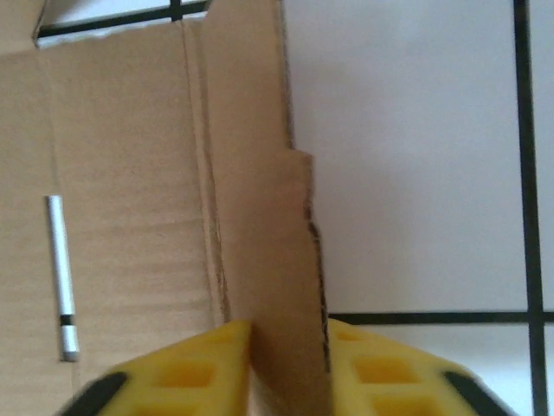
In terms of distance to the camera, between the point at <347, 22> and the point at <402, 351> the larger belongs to the point at <347, 22>.
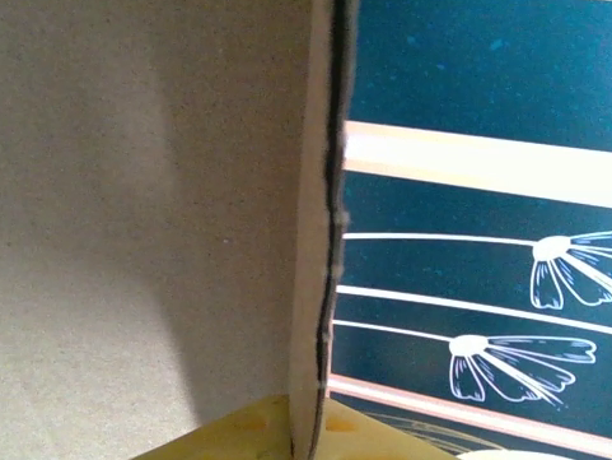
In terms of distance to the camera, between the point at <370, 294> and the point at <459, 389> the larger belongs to the point at <459, 389>.
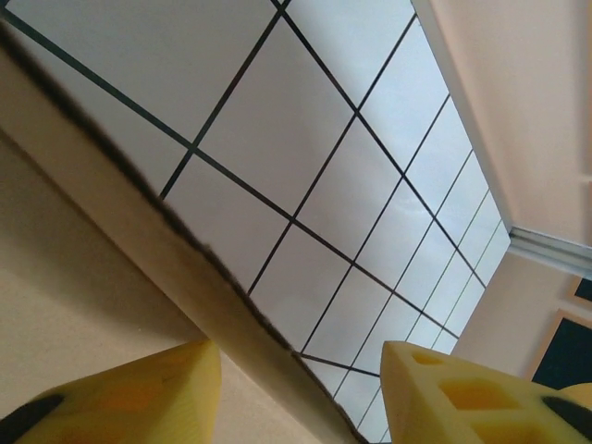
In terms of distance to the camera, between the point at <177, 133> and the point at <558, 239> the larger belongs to the point at <558, 239>.
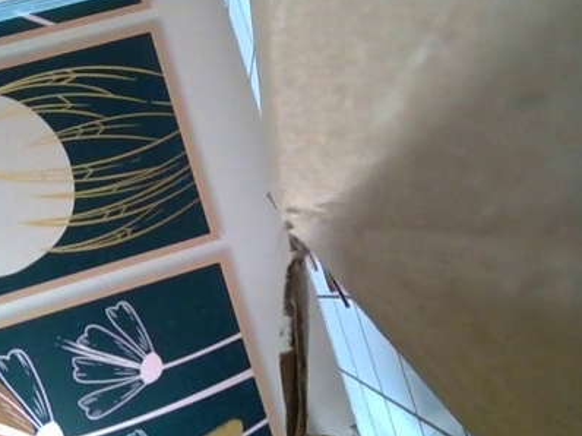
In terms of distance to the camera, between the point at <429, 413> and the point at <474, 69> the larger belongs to the point at <429, 413>.
